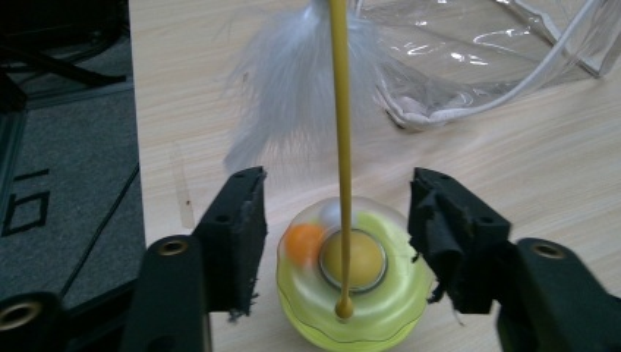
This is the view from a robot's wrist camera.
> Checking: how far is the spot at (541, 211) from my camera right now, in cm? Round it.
The camera is 26 cm from the spot at (541, 211).
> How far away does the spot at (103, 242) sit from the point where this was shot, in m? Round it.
It's 0.89 m away.
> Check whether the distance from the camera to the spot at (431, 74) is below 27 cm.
no
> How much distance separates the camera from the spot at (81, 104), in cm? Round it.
I'd say 118 cm.
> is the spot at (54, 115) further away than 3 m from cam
no
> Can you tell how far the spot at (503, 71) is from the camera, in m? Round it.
Close to 0.35 m.
